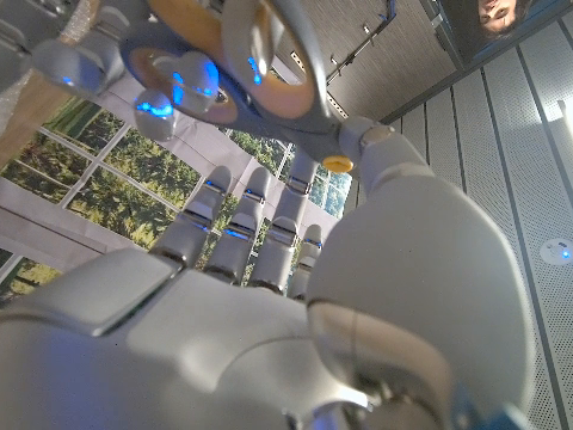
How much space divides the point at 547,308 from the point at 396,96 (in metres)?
1.645

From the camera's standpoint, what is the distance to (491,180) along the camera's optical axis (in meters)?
1.337

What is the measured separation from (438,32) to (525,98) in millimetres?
643

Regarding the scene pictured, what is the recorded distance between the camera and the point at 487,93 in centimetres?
159.8

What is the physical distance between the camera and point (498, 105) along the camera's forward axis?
4.915 ft

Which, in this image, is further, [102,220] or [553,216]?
[553,216]

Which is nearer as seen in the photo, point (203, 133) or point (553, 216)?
point (203, 133)

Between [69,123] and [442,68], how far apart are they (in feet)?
6.888

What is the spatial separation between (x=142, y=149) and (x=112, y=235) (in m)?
0.206

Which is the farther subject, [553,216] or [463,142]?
[463,142]

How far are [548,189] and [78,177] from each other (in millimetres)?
1695

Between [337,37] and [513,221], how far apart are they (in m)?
1.505

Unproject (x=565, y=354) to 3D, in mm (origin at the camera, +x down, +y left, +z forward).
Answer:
(454, -985, 854)

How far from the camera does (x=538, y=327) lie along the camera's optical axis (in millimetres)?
938

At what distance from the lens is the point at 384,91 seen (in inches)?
80.93

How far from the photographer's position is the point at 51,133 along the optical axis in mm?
589

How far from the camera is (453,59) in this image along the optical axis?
5.714 feet

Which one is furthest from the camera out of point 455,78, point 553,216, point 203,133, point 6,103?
point 455,78

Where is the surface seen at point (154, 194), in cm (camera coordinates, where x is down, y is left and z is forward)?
(-4.5, 31.3, 66.2)

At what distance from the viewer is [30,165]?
1.815ft

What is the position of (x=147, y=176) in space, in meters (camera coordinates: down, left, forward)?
(-0.084, 0.329, 0.663)

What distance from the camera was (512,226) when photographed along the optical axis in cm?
116.3

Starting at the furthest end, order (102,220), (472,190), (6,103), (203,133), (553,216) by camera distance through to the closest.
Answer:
(472,190) → (553,216) → (203,133) → (102,220) → (6,103)
